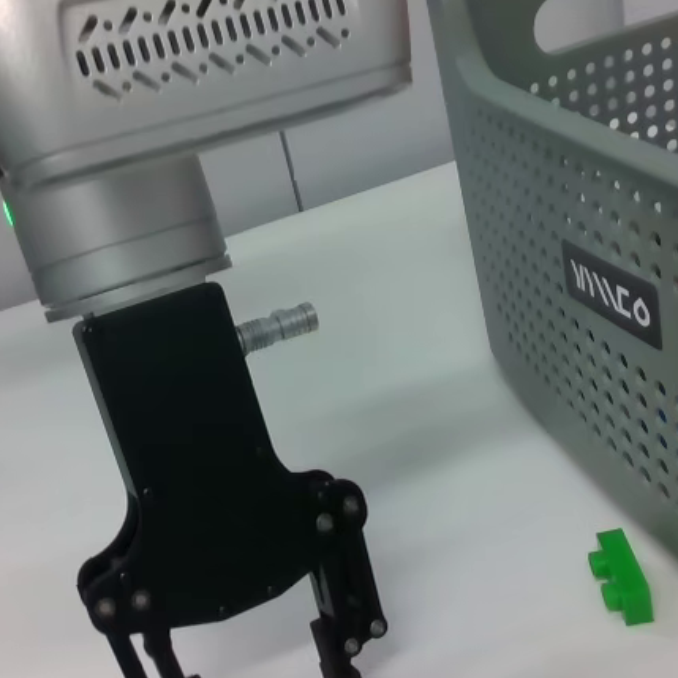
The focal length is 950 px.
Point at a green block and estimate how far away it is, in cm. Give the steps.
Location: (621, 579)
Endpoints: (601, 531), (639, 625)
Apparent span = sqrt((639 - 601)^2 + (625 - 531)^2) = 101 px
Real span ≈ 3.4 cm
Distance = focal length * real span / apparent span = 950 * 3.4 / 101 = 32.0 cm
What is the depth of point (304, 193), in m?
0.727
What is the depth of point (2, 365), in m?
0.603
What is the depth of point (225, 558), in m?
0.267
